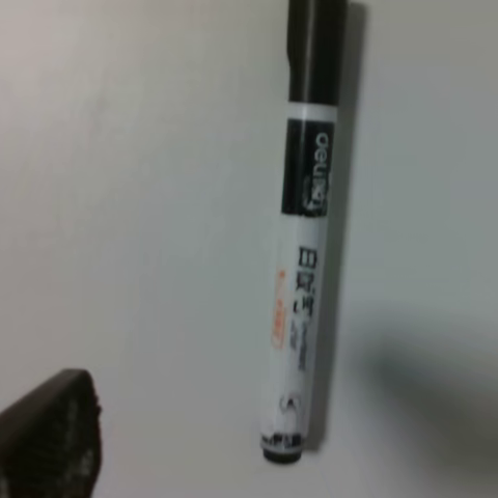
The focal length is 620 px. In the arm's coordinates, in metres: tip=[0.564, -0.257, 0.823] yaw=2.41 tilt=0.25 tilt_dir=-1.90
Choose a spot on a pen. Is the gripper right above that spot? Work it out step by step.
Pen: pixel (306, 239)
Spot straight below the gripper: (354, 305)
Error right in the picture ≈ -0.014 m
Error up in the picture ≈ 0.024 m
Picture right, in the arm's axes = (cos(yaw), sin(yaw)) = (cos(2.41), sin(2.41)) = (-0.744, 0.668)
Picture up, in the arm's axes = (-sin(yaw), cos(yaw)) = (-0.668, -0.744)
Move = error right × picture right + error up × picture up = -0.014 × (-0.744, 0.668) + 0.024 × (-0.668, -0.744) = (-0.006, -0.027) m
Goal = tip + move = (0.564, -0.257) + (-0.006, -0.027) = (0.558, -0.284) m
Distance to move = √((-0.006)² + (-0.027)²) = 0.028 m
Lined up (within 0.02 m)? 0.028 ≥ 0.02, so no
